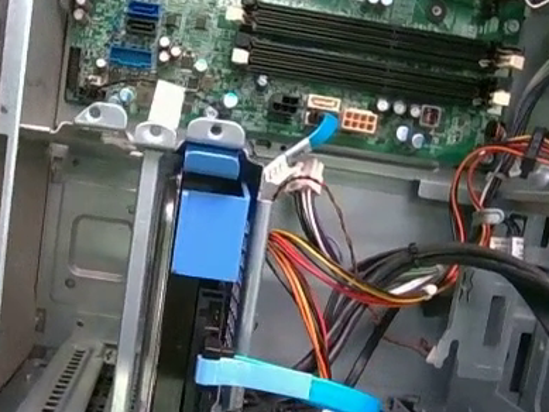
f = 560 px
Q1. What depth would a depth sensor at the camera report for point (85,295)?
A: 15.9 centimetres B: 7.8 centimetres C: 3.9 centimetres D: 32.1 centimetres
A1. D

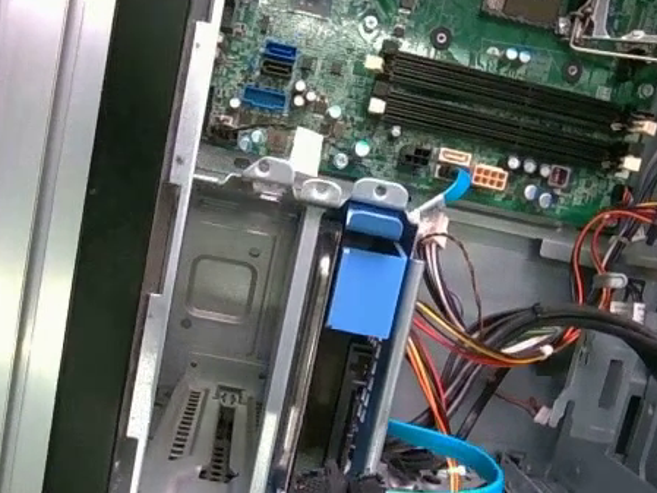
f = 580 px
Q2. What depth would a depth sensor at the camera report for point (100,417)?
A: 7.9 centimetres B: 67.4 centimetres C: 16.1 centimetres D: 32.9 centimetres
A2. C

